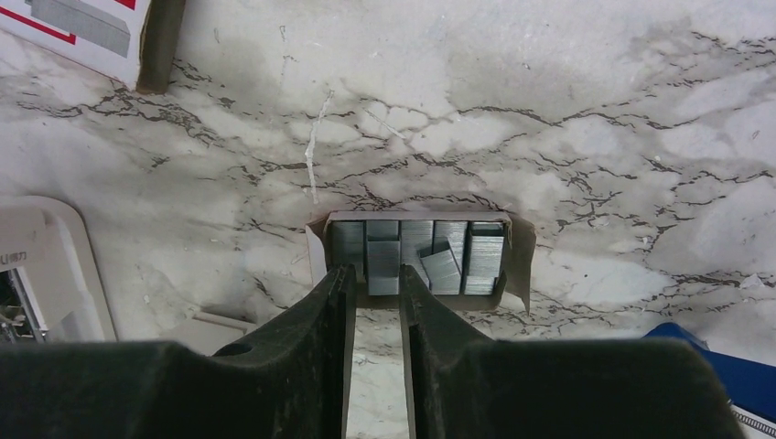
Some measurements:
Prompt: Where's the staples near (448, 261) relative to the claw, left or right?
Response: right

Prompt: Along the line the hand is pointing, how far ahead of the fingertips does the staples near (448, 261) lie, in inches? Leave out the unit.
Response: 0.2

